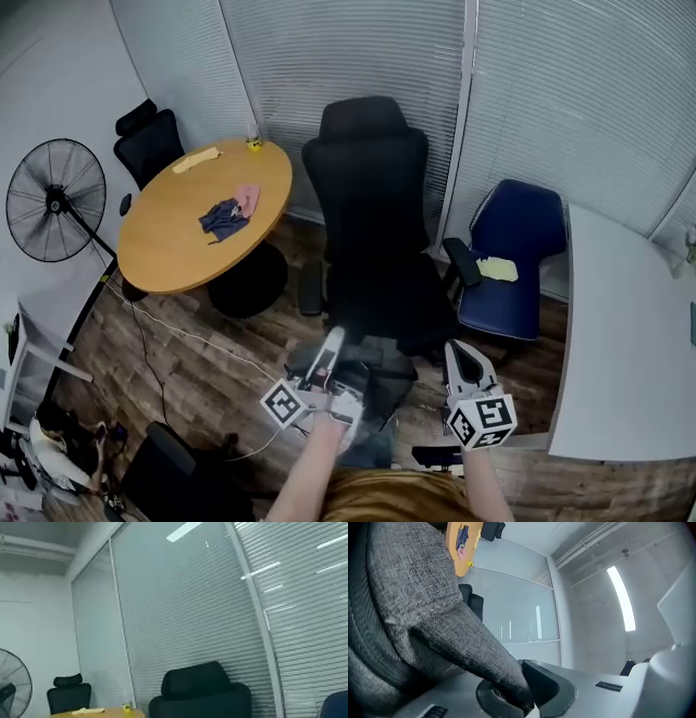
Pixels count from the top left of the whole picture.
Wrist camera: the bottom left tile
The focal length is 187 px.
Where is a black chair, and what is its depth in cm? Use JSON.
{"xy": [207, 693], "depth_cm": 90.2}
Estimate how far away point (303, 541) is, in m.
0.673
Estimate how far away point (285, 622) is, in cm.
75.7
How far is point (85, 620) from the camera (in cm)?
213.8
